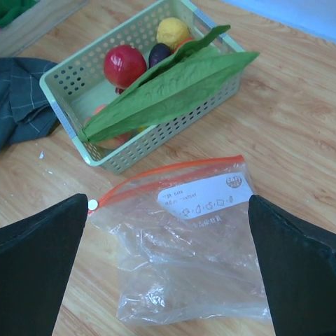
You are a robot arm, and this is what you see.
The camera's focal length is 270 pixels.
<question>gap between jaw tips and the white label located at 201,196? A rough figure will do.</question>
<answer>About 10 in from the white label located at 201,196.</answer>
